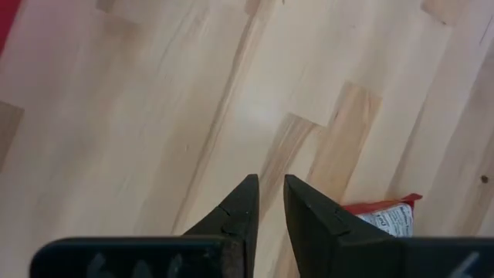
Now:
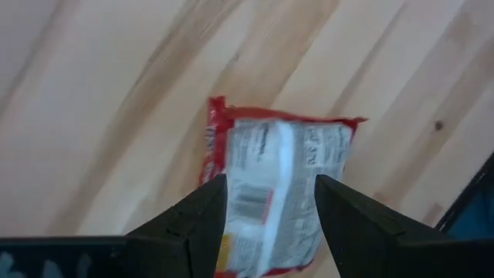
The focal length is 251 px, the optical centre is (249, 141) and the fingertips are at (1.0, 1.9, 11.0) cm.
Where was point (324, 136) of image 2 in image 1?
[391, 218]
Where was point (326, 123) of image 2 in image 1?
[389, 207]
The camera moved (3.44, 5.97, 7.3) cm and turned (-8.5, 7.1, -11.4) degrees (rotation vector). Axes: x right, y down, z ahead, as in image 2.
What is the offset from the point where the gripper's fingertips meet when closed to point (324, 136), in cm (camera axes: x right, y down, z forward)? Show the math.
In image 1: (391, 218)
Lens distortion: small
Without the rotation = (391, 218) rotated by (8.5, -7.1, 11.4) degrees = (336, 197)
Disparity in y = 197 − 136 = 61 px
Pixels from centre = 197 − 141 = 56 px
Depth = (focal length × move down − pixels from centre × move ahead) / disparity = (251 × 5.97 − 56 × 7.3) / 61 = (1498.47 − 408.8) / 61 = 1089.67 / 61 = 17.9 cm
Right of the camera = (x − centre x) × depth / focal length = (324 − 249) × 17.9 / 251 = 5.3 cm
Down from the camera = (y − centre y) × depth / focal length = (136 − 141) × 17.9 / 251 = -0.4 cm
From the fingertips = (right, down, depth) − fingertips = (5.3, -0.4, 17.9) − (1.0, 1.9, 11.0) = (4.3, -2.3, 6.9) cm
Between the fingers? no
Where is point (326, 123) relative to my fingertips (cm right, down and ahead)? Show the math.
In image 1: (389, 207)
Lens distortion: small
Without the rotation = (389, 207) rotated by (8.5, -7.1, 11.4) degrees = (336, 187)
Disparity in y = 187 − 123 = 64 px
Pixels from centre = 187 − 141 = 46 px
Depth = (focal length × move down − pixels from centre × move ahead) / disparity = (251 × 5.97 − 46 × 7.3) / 64 = (1498.47 − 335.8) / 64 = 1162.67 / 64 = 18.2 cm
Right of the camera = (x − centre x) × depth / focal length = (326 − 249) × 18.2 / 251 = 5.6 cm
Down from the camera = (y − centre y) × depth / focal length = (123 − 141) × 18.2 / 251 = -1.3 cm
From the fingertips = (right, down, depth) − fingertips = (5.6, -1.3, 18.2) − (1.0, 1.9, 11.0) = (4.6, -3.2, 7.2) cm
Between the fingers? no
